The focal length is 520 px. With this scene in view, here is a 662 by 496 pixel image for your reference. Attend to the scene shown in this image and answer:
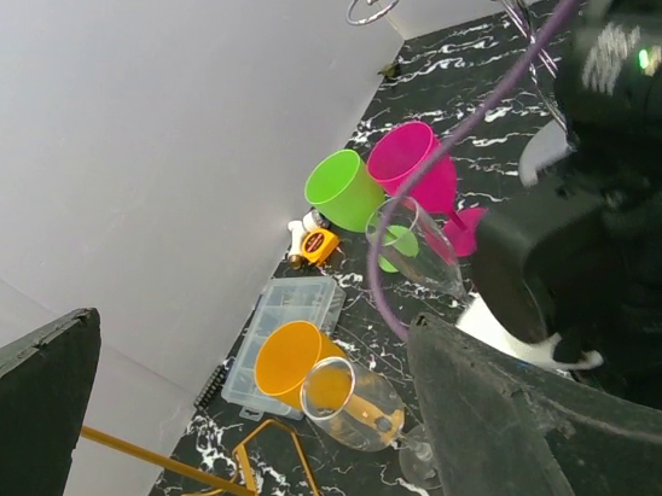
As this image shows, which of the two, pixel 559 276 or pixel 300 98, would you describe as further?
pixel 300 98

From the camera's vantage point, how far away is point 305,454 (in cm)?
64.9

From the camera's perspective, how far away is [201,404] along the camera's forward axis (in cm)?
82.3

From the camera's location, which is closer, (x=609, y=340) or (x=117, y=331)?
(x=609, y=340)

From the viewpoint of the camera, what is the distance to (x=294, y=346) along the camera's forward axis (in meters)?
0.559

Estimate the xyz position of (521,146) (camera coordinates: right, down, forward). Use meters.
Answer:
(0.247, -0.133, 0.728)

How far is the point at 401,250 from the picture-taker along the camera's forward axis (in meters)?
0.480

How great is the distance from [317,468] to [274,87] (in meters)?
0.607

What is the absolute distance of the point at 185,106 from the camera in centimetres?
78.4

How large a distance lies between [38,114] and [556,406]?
2.381 ft

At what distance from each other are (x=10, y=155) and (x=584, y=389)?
28.01 inches

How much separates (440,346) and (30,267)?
0.672 m

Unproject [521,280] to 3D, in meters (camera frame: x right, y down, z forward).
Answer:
(0.085, 0.015, 0.250)

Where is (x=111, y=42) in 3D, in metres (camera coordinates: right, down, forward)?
(-0.308, -0.289, 0.702)

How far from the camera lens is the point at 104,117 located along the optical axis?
70.2 cm

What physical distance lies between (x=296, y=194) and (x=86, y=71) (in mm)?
403

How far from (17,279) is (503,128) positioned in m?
0.695

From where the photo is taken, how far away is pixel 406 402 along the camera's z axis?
61.5 cm

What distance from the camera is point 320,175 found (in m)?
0.687

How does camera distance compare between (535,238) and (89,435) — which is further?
(89,435)

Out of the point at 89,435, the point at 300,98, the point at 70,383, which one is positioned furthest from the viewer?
the point at 300,98

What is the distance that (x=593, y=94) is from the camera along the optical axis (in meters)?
0.251

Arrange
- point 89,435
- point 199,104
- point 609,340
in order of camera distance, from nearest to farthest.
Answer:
1. point 609,340
2. point 89,435
3. point 199,104
